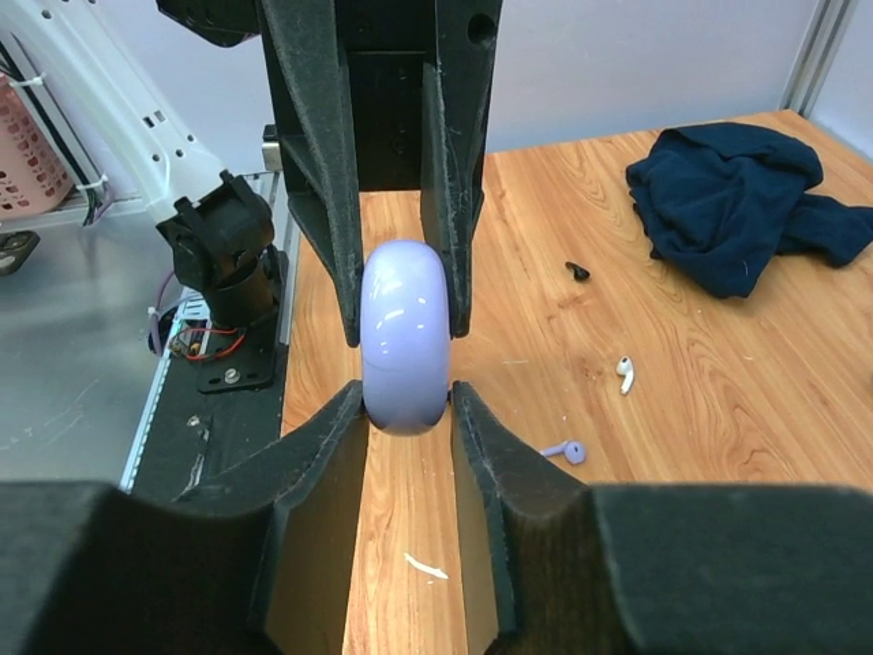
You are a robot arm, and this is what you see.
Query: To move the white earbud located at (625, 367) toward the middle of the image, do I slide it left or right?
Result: left
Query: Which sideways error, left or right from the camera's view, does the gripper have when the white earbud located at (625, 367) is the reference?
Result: left
